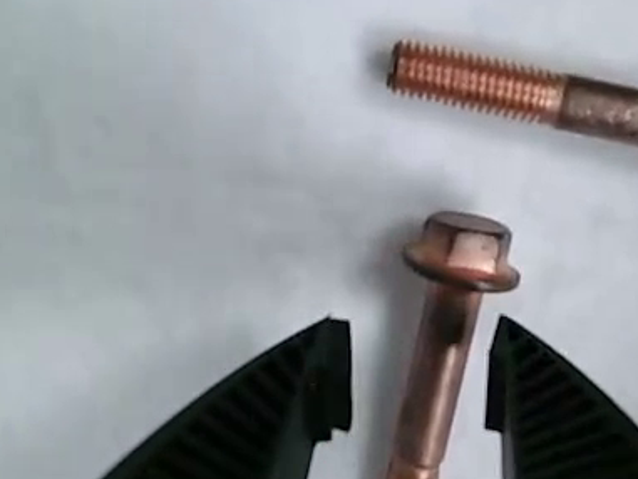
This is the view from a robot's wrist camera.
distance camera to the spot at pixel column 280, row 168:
5.4in
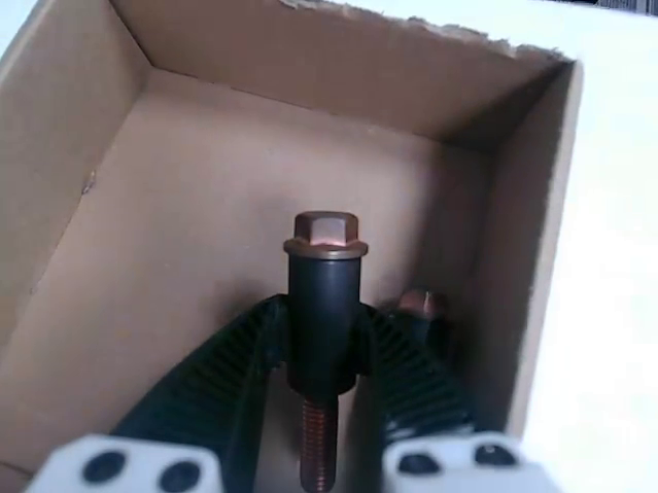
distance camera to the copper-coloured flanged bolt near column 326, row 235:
4.5in
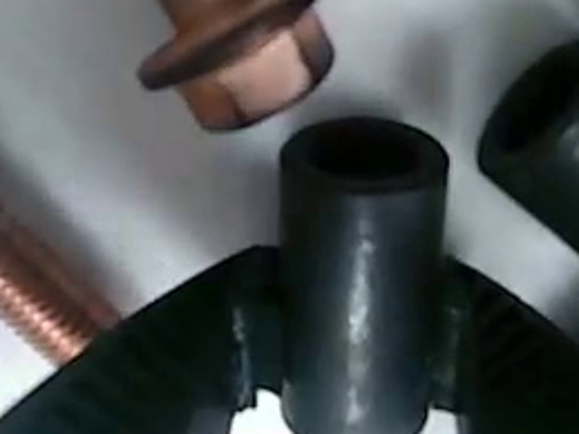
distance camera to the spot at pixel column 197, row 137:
4.5in
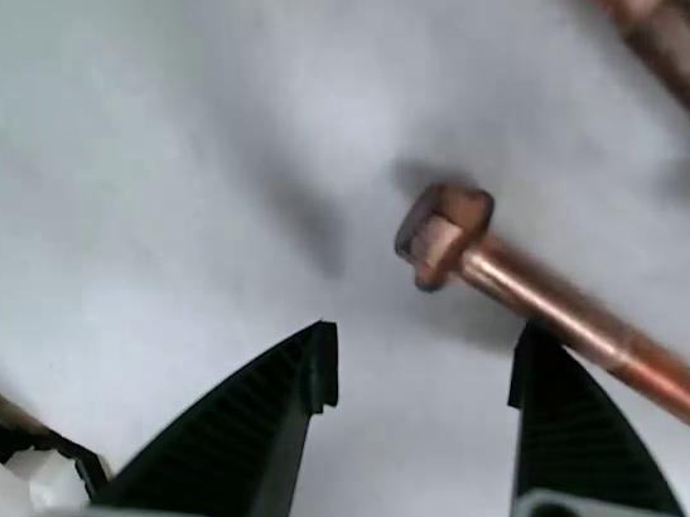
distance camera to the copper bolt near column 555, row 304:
4.2in
